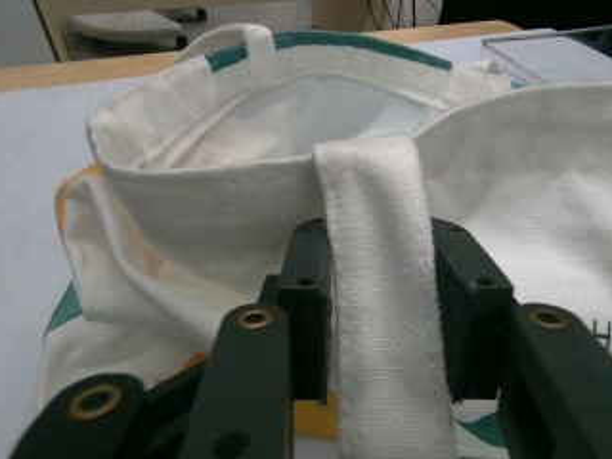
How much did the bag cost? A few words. Can't tell from the photo.
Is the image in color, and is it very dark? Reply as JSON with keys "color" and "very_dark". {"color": true, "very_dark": false}
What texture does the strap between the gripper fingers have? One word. Woven
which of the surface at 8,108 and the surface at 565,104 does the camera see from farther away The surface at 8,108
